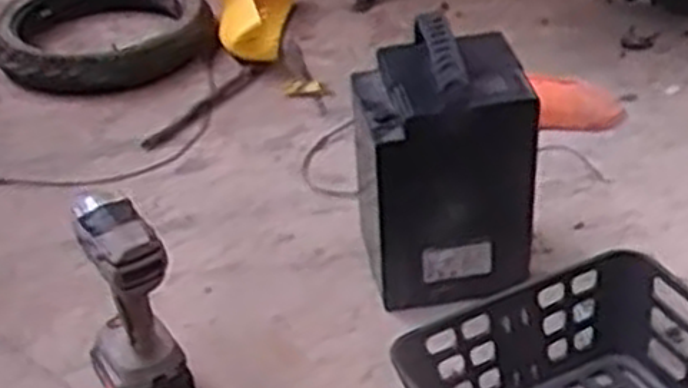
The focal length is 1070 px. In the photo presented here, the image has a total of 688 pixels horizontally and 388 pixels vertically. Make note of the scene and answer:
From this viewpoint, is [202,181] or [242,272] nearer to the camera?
[242,272]

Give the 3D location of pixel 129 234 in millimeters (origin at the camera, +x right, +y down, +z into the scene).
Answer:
(-194, 36, 969)

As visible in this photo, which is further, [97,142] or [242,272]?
[97,142]

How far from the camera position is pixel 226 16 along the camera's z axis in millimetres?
1728

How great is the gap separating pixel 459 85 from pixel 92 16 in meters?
0.858

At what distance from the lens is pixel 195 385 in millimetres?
1160

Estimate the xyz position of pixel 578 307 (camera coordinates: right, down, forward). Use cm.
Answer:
(25.9, 12.5, 117.5)

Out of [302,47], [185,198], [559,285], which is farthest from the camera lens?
[302,47]

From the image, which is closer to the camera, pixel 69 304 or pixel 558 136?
pixel 69 304

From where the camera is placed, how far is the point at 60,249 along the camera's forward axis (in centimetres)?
134.0

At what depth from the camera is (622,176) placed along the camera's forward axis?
4.985 ft

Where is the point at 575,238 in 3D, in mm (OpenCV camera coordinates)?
(305, 58, 1404)

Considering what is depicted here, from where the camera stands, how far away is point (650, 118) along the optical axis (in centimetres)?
167.0

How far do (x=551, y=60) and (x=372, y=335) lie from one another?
2.425ft

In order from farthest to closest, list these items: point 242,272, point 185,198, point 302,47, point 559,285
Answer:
point 302,47 → point 185,198 → point 242,272 → point 559,285

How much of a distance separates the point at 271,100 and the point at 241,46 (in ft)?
0.412

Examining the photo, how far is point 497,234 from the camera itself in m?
1.247

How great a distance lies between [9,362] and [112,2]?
771 millimetres

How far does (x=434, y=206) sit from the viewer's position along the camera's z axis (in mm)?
1206

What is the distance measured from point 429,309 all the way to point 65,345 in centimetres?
42.4

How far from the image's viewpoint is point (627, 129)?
1637 millimetres

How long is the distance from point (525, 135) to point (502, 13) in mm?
832

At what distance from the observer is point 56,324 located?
123.1cm
